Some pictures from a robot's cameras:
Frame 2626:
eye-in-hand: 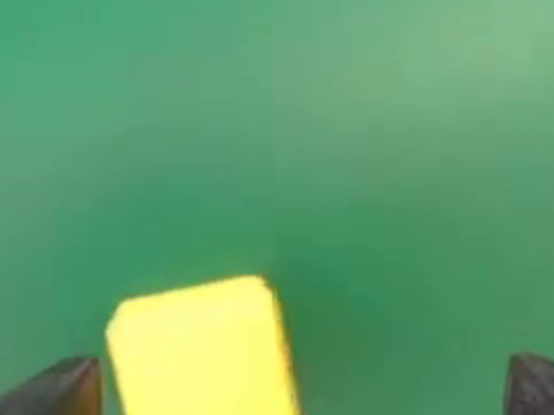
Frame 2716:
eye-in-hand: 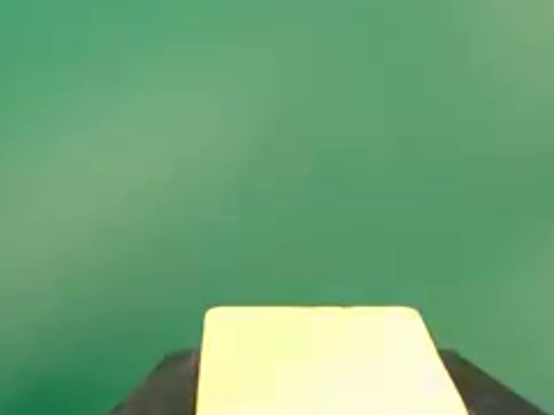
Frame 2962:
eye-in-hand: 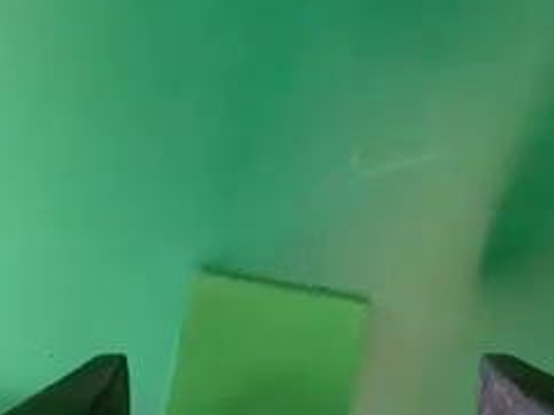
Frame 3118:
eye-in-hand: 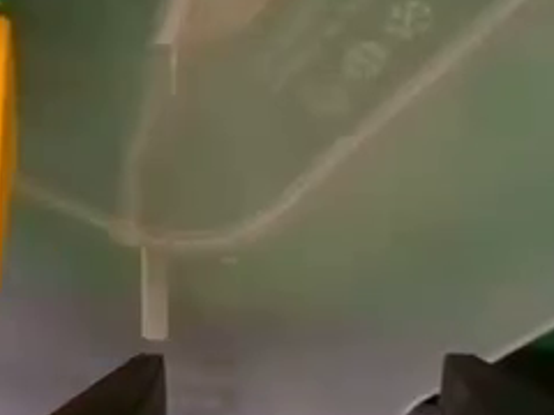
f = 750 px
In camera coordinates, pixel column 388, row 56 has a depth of 12.7 centimetres.
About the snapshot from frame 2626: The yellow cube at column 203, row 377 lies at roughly 13.7 centimetres from the camera.
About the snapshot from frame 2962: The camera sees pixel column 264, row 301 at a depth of 12.6 centimetres.
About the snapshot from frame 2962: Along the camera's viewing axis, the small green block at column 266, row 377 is 12.3 centimetres out.
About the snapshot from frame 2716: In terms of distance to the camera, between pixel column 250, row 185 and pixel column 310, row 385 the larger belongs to pixel column 250, row 185.
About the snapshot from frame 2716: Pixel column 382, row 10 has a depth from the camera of 19.0 centimetres.
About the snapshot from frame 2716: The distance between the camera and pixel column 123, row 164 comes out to 14.4 centimetres.
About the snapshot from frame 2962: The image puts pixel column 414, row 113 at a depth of 10.8 centimetres.
